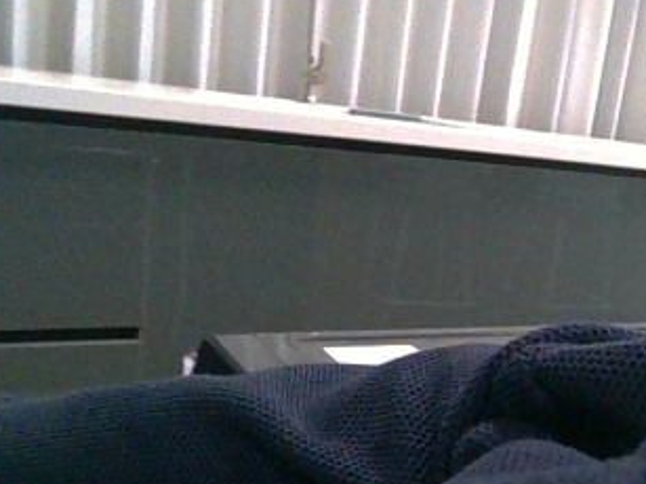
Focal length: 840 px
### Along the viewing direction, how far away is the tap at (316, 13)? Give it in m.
2.01

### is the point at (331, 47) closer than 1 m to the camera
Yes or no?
No.

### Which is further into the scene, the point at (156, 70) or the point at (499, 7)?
point at (499, 7)

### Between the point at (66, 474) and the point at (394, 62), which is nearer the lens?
point at (66, 474)

